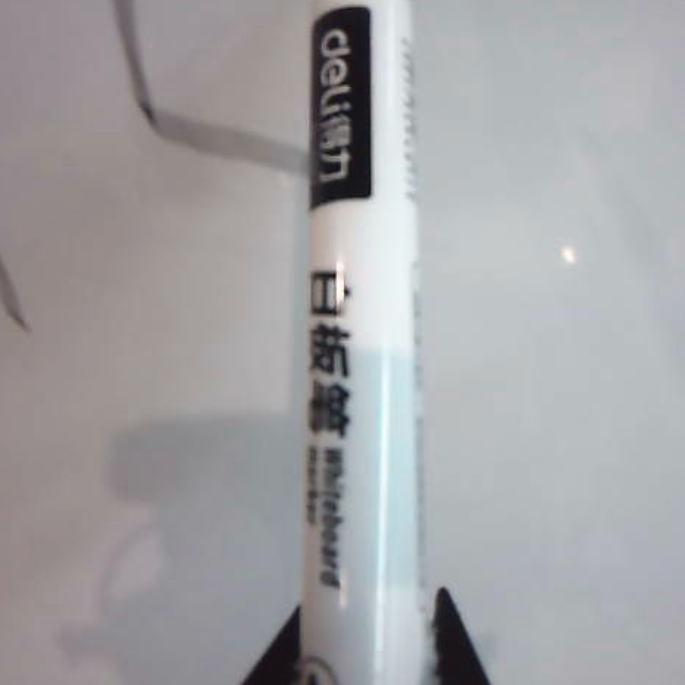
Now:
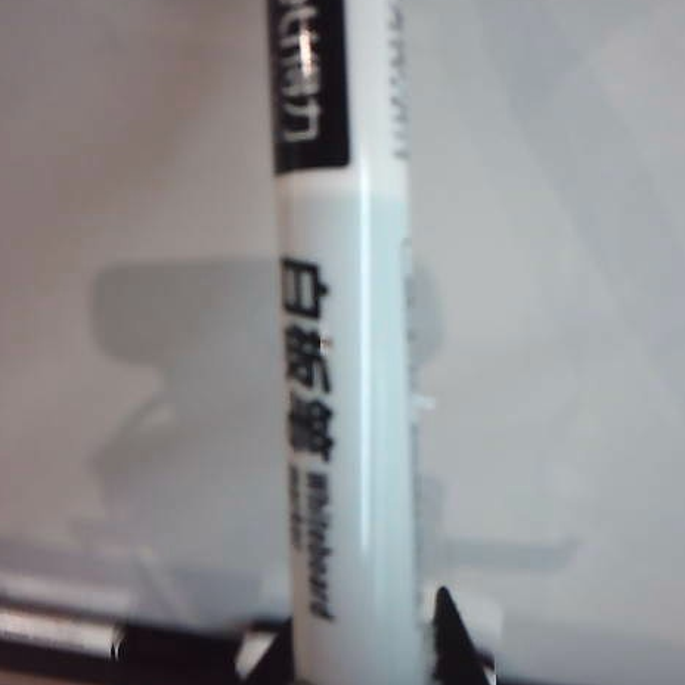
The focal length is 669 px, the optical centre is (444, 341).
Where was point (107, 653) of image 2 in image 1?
out of view
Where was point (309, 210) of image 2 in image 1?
moved
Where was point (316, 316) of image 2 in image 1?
moved
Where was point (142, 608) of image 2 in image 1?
out of view
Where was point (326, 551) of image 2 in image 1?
moved
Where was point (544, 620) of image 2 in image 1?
out of view
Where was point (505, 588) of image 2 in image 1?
out of view
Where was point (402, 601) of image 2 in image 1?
moved
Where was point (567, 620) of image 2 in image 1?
out of view
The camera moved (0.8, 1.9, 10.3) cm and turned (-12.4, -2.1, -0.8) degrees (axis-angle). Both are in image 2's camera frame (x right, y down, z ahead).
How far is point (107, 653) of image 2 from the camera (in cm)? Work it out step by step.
Match in image 1: out of view, so can't triangulate
Depth ≈ 37.2 cm
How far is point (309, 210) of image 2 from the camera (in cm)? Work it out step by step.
Match in image 1: it moved, so can't triangulate
Depth ≈ 7.9 cm
